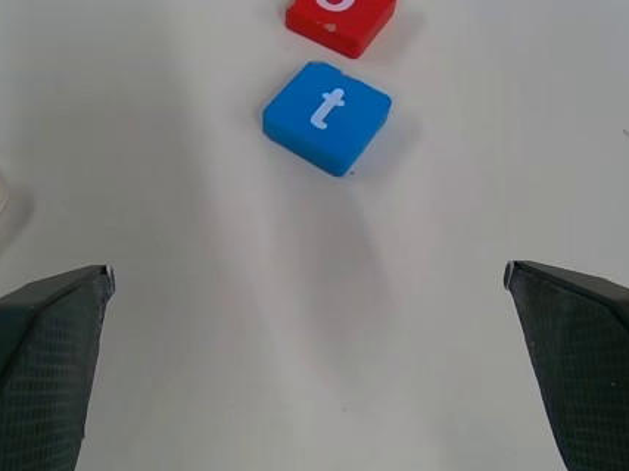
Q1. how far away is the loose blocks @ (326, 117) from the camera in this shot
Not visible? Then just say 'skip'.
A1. 7.4 in

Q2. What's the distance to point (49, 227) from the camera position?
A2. 6.7 in

